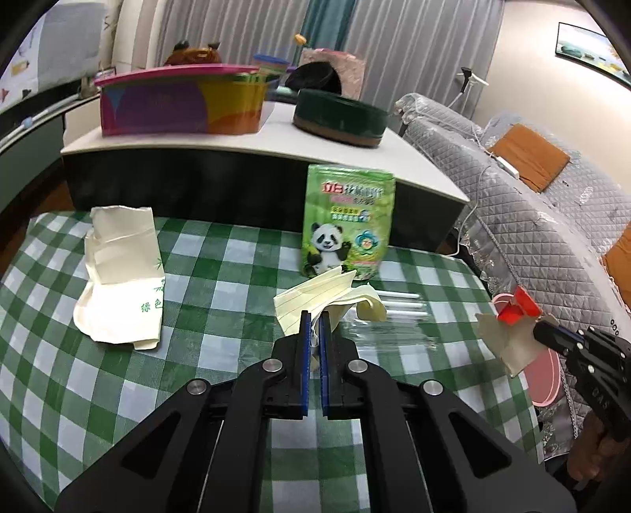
Is it the case that the point at <487, 177> is closer to the camera than the point at <321, 180>?
=> No.
Verify: the point at <186, 159> has smaller depth from the camera than the point at <489, 108>.
=> Yes.
What is the range offset of the point at <111, 212> behind the point at <302, 352>? Use millimetres. Roughly is fine.
=> Approx. 67 millimeters.
Distance of the point at <146, 342> from the lens? Use millimetres. Roughly is fine.
=> Approx. 150 millimeters.
How far is it from the point at <186, 159> over to the point at <321, 180>? Use millimetres. Roughly is fine.
=> Approx. 148 millimeters.
How far is the point at <146, 342> away from the point at <489, 108>? Use millimetres. Roughly is fine.
=> Approx. 2568 millimeters.
